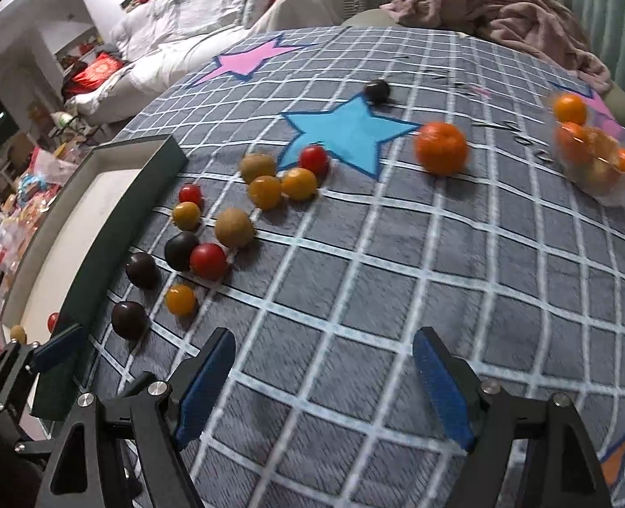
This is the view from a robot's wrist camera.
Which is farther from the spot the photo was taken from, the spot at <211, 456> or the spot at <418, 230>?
spot at <418, 230>

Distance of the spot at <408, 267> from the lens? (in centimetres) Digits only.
14.7

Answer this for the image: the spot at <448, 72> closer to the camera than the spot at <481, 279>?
No

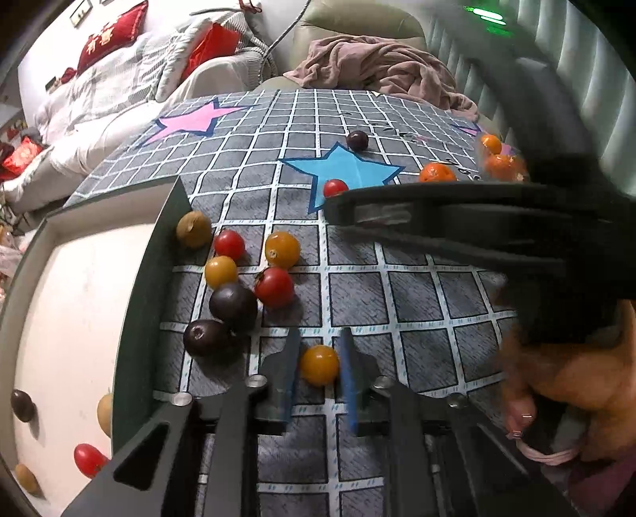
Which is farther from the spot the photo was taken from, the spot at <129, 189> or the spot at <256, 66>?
spot at <256, 66>

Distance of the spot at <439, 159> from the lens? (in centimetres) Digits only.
27.1

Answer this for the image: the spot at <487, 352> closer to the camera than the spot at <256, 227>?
Yes

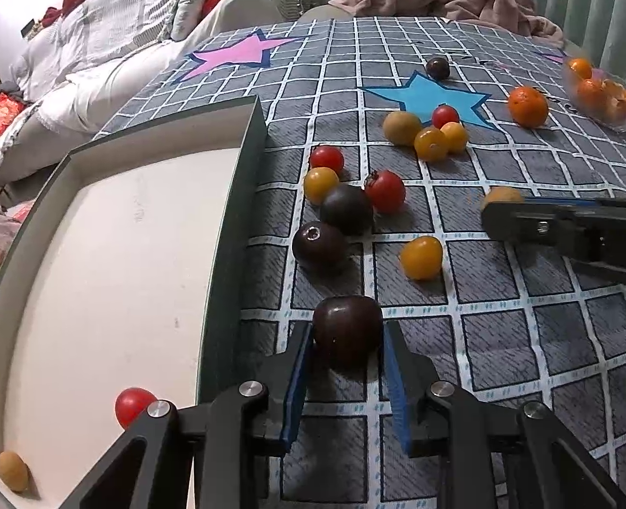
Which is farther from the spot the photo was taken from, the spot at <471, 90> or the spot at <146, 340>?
spot at <471, 90>

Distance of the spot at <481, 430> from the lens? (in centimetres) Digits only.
5.7

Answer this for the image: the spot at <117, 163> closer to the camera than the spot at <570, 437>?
No

